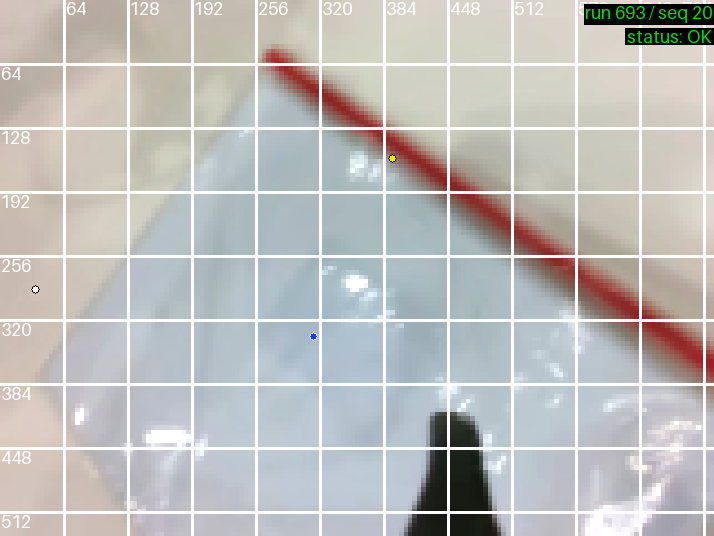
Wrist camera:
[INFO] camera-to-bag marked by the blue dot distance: 12.9 inches
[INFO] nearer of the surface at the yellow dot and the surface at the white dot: the surface at the yellow dot
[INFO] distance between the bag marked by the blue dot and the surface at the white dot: 8.8 inches
